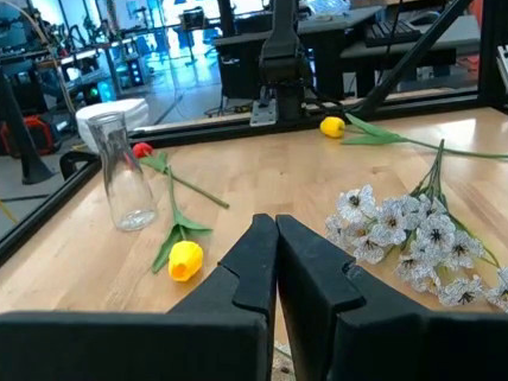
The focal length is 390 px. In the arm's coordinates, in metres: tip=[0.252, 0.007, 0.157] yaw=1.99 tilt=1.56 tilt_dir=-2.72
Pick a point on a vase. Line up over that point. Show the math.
Vase: at (124, 170)
Spot straight below the gripper: below the picture
Offset right in the picture ≈ -0.180 m
Offset up in the picture ≈ 0.356 m
Picture right, in the arm's axes = (cos(yaw), sin(yaw)) = (cos(1.99), sin(1.99)) = (-0.407, 0.913)
Picture up, in the arm's axes = (-sin(yaw), cos(yaw)) = (-0.913, -0.407)
Move = offset right × picture right + offset up × picture up = -0.180 × (-0.407, 0.913) + 0.356 × (-0.913, -0.407) = (-0.252, -0.309) m
Target = tip + move = (0.252, 0.007) + (-0.252, -0.309) = (0.000, -0.302) m
Length of the move = √((-0.252)² + (-0.309)²) = 0.399 m
Lined up already (within 0.02 m)? 0.399 ≥ 0.02, so no
